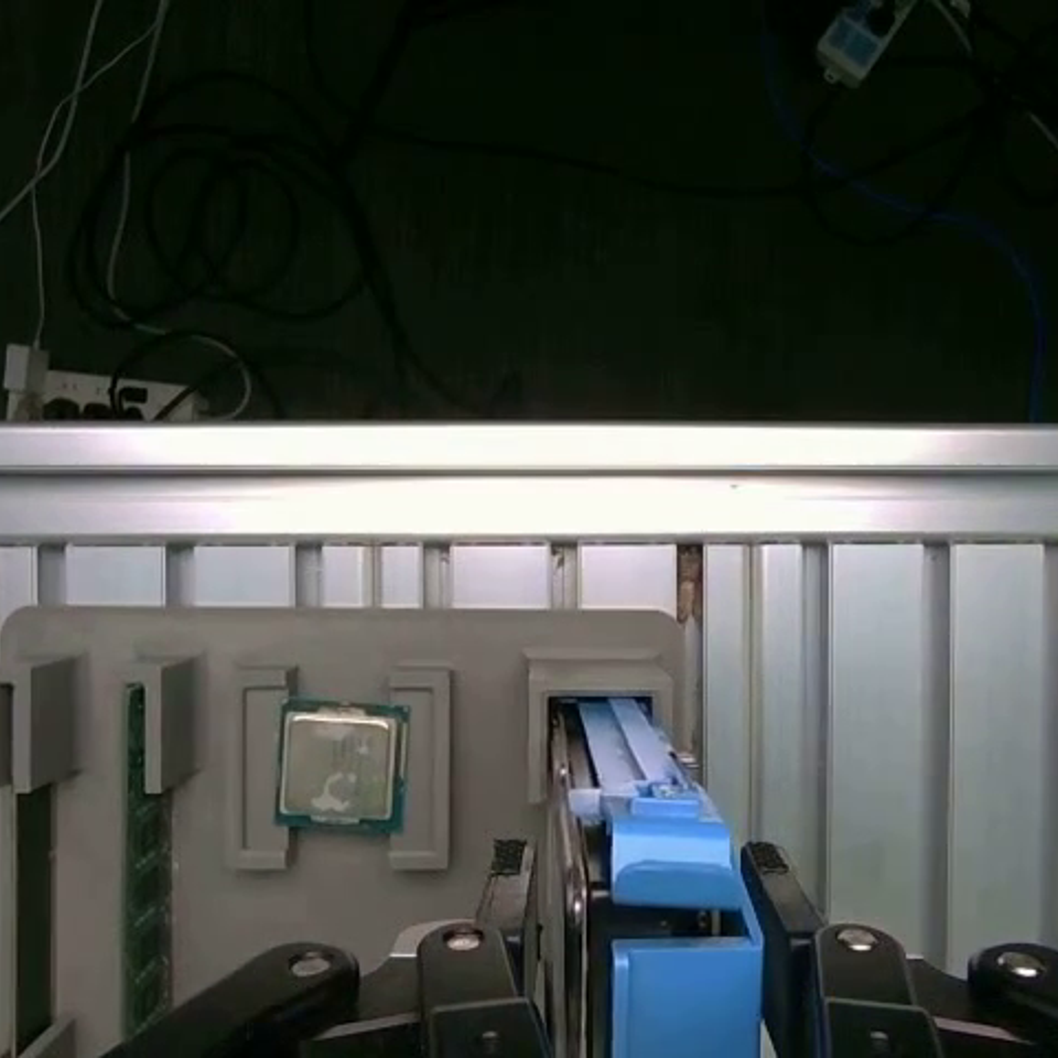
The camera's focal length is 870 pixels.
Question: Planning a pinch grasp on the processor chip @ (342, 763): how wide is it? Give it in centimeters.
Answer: 4 cm

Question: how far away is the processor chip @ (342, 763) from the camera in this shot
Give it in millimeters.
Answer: 251 mm

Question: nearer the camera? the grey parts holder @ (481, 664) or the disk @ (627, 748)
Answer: The disk

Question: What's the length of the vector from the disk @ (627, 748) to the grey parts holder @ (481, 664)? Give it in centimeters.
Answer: 9 cm

